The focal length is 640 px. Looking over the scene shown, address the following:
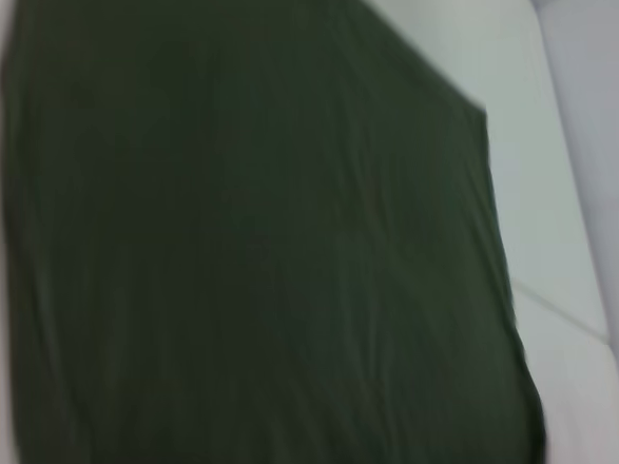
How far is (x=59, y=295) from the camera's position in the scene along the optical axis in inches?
10.08

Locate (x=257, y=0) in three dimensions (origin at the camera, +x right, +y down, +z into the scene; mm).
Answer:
(-35, -155, 432)

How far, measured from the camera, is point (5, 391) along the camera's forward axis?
23.6cm

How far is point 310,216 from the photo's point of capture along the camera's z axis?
1.355ft

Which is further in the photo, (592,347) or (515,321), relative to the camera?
(592,347)

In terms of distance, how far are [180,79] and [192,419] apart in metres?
0.179

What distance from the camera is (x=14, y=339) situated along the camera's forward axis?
241 millimetres

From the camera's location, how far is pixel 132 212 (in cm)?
30.0

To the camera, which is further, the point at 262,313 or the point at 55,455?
the point at 262,313

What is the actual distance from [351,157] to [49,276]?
0.873ft

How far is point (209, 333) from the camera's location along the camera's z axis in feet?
1.038

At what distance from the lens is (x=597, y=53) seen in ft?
3.377

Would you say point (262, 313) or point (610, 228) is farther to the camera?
point (610, 228)

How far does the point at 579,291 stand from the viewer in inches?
33.26

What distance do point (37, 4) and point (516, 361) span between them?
48.5cm

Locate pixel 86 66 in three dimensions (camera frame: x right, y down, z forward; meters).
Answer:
(-0.104, -0.077, 0.304)

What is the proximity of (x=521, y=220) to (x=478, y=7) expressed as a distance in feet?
0.977

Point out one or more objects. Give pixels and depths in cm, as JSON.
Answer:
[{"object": "shirt", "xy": [255, 248], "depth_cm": 36.3}, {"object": "table", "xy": [555, 185], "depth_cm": 90.2}]
